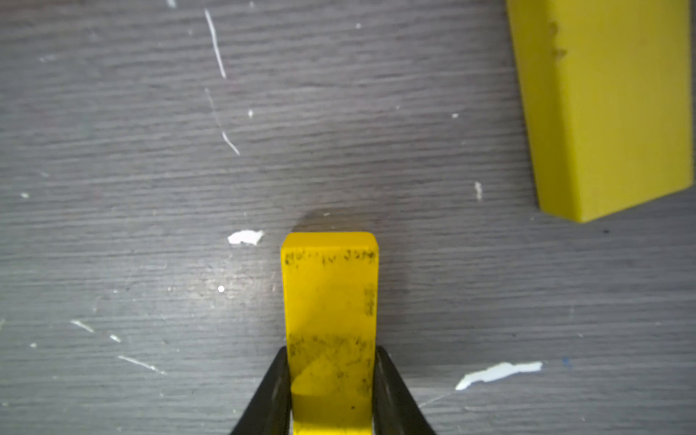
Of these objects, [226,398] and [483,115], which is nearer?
[483,115]

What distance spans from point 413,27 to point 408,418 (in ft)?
0.32

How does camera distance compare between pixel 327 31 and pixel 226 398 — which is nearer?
pixel 327 31

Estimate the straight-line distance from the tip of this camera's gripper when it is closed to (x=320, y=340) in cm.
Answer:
2.4

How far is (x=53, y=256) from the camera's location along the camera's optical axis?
0.301ft

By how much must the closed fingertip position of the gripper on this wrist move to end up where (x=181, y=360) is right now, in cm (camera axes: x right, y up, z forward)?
(-6.5, -0.4, 0.6)

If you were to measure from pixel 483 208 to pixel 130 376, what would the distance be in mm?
155

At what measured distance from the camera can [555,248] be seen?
82 millimetres

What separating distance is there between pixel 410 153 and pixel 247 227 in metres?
0.06

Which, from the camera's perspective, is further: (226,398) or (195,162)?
(226,398)

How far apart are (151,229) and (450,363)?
12.2 cm

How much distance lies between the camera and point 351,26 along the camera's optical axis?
6.9 centimetres

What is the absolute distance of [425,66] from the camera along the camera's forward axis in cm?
7.1

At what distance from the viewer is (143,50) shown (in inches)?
2.88

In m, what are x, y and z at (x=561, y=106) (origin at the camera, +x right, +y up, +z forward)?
(0.057, 0.026, 0.061)

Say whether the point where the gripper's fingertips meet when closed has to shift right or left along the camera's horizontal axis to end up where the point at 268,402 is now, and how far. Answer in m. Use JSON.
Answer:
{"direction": "left", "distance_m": 0.019}

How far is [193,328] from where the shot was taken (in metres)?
0.10

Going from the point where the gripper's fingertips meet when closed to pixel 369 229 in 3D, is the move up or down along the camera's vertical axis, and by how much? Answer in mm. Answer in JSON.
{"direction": "up", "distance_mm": 47}

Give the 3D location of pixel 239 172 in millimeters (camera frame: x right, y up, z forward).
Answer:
(-33, 15, 81)

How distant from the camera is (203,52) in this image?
0.238 feet

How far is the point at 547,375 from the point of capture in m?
0.10

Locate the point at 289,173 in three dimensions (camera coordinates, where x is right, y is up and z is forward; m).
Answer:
(-0.016, 0.014, 0.080)

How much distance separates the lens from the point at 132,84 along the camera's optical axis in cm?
7.6

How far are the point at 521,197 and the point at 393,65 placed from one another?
0.185ft

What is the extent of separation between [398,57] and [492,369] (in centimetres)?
11.1
